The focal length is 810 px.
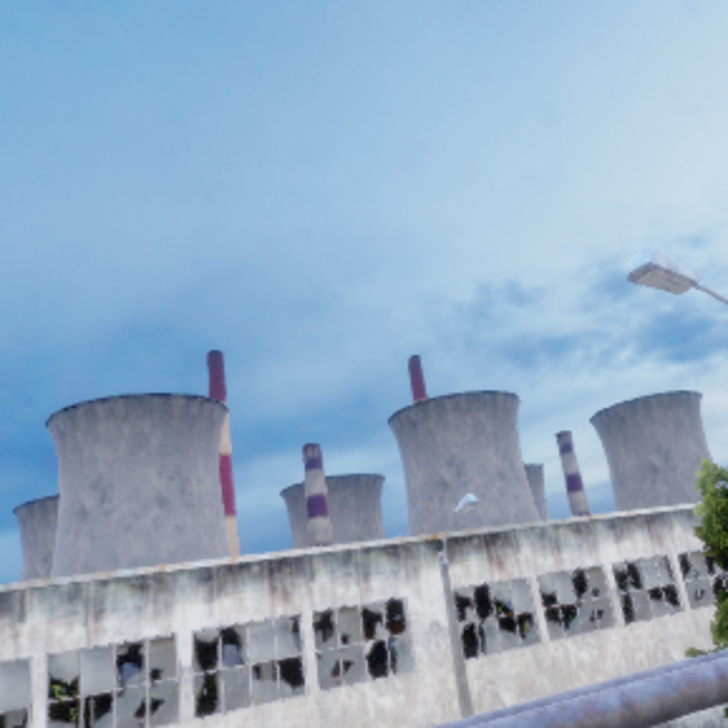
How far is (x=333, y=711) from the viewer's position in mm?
28602

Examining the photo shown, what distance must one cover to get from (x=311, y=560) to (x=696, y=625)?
18591mm

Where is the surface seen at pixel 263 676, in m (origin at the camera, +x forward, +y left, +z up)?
(30.99, 3.30, -11.30)

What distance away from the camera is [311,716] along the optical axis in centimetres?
2828

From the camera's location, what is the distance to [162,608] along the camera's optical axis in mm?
27698

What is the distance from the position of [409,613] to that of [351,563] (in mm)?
2914

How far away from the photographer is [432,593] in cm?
3144

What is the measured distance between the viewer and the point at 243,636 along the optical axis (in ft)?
152

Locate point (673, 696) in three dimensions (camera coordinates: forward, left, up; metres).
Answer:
(10.99, -4.35, -4.62)

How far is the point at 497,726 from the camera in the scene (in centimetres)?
1000

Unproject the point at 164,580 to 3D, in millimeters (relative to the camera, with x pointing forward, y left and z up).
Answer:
(28019, 6129, -7012)

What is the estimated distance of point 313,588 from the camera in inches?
1173

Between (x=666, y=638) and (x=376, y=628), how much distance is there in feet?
45.2

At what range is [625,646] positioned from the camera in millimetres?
34035

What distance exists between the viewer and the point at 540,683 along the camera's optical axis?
3189 cm
